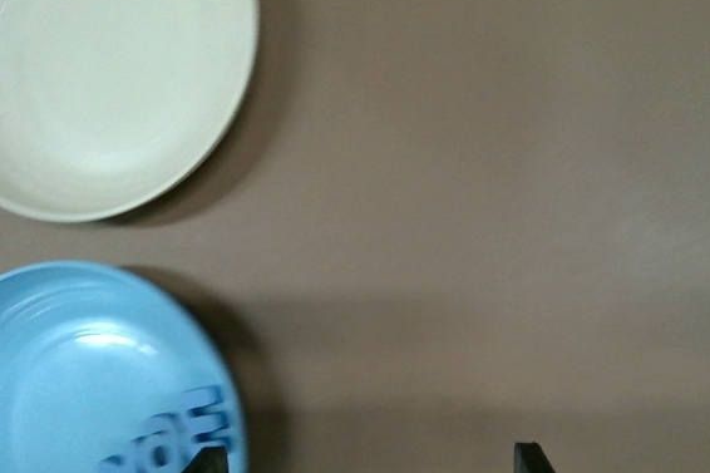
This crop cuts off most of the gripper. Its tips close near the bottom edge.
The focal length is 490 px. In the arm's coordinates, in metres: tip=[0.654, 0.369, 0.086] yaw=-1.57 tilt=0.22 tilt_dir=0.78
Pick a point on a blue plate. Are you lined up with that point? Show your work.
Blue plate: pixel (118, 388)
Where the gripper would land: (409, 394)
Offset right in the picture ≈ -0.168 m
Offset up in the picture ≈ 0.002 m
Picture right, in the arm's axes = (cos(yaw), sin(yaw)) = (cos(-1.57), sin(-1.57)) = (0.001, -1.000)
Picture up, in the arm's axes = (-sin(yaw), cos(yaw)) = (1.000, 0.001)
Move = offset right × picture right + offset up × picture up = -0.168 × (0.001, -1.000) + 0.002 × (1.000, 0.001) = (0.002, 0.168) m
Target = tip + move = (0.654, 0.369) + (0.002, 0.168) = (0.656, 0.537) m
Distance to move = √(0.002² + 0.168²) = 0.168 m
Lined up (within 0.02 m)? 0.168 ≥ 0.02, so no
